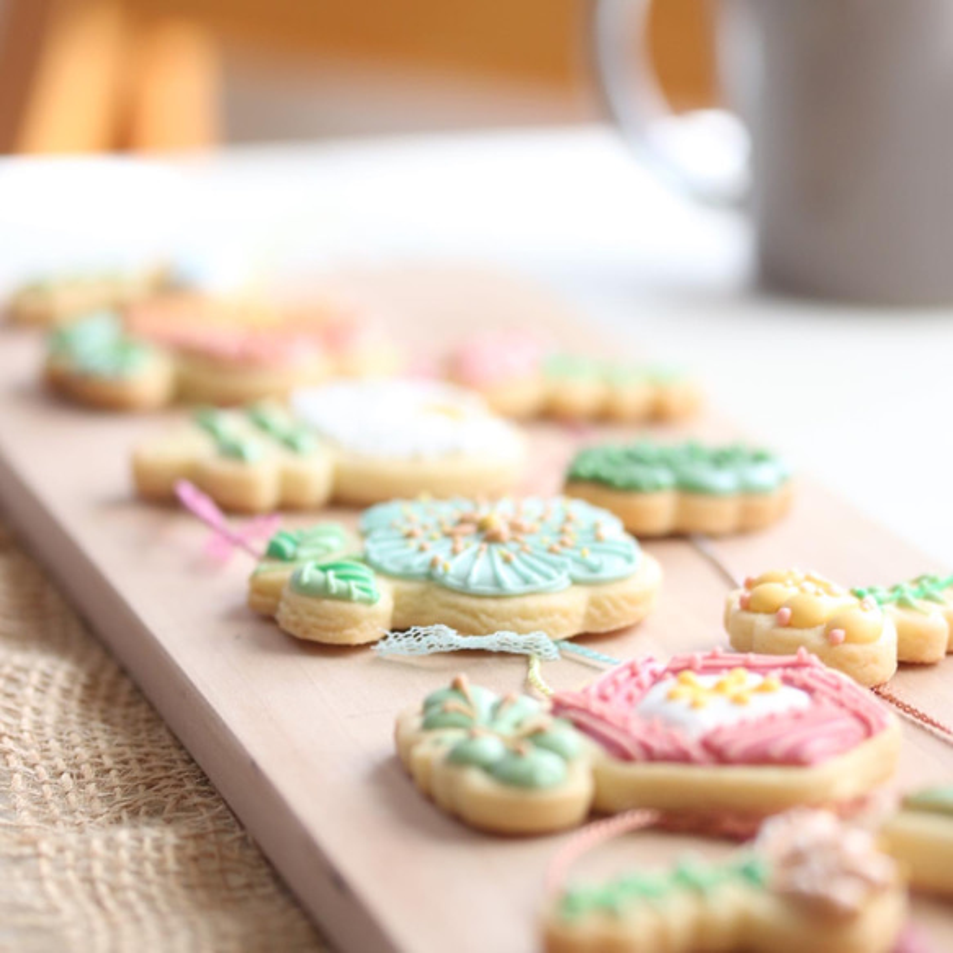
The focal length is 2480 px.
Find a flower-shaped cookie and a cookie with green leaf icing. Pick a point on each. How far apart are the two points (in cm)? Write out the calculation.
Flower-shaped cookie: at (706, 741), depth ≈ 40.0 cm
Cookie with green leaf icing: at (469, 572), depth ≈ 47.0 cm
Offset in the image plane ≈ 4.6 cm
Depth offset = 47.0 - 40.0 = 7.0 cm
Distance = √(offset in the image plane² + depth offset²) = √(4.6² + 7.0²) = 8.4 cm
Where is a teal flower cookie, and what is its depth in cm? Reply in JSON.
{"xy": [496, 759], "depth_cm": 39.7}
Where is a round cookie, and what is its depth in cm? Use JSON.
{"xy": [411, 440], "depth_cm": 54.6}
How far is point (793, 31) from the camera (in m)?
0.680
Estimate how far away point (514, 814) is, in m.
0.390
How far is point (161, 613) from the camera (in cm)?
48.0
